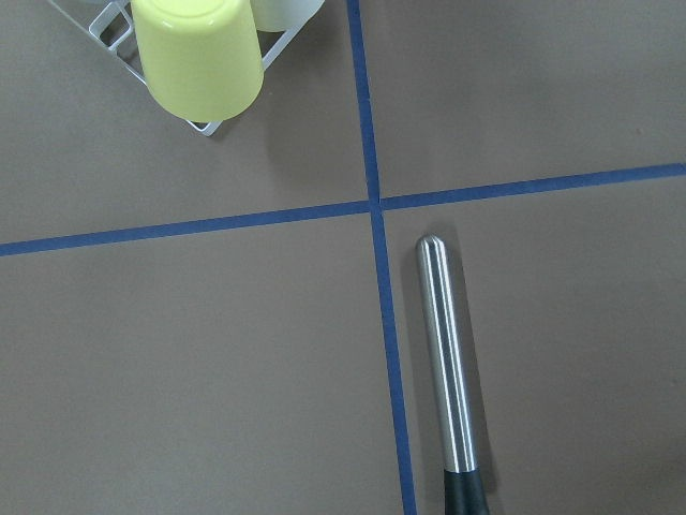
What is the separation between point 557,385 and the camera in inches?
14.77

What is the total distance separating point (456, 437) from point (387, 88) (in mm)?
271

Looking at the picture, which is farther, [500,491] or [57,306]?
[57,306]

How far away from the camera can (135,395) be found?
39.8cm

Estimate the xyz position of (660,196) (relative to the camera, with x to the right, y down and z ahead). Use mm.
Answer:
(239, -48, 375)

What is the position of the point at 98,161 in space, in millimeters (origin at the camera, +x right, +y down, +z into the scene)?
(-201, -81, 409)

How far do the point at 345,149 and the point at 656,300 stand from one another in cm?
26.2

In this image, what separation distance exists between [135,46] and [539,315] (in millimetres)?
387

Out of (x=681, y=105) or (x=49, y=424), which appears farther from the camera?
(x=49, y=424)

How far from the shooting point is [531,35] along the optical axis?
0.388 meters

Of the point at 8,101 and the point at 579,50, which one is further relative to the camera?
the point at 8,101

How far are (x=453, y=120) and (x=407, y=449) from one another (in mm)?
256

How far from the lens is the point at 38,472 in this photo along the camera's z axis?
0.401 metres

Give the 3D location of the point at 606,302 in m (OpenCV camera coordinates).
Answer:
(0.198, 0.031, 0.375)

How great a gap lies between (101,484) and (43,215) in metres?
0.223

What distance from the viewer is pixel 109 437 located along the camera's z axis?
398 mm

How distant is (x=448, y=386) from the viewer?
1.219ft

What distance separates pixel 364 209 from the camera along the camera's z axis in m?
0.392

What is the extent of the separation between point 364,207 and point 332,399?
152mm

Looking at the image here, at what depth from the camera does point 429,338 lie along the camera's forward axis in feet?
1.249

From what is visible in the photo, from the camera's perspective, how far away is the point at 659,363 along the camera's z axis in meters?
0.370
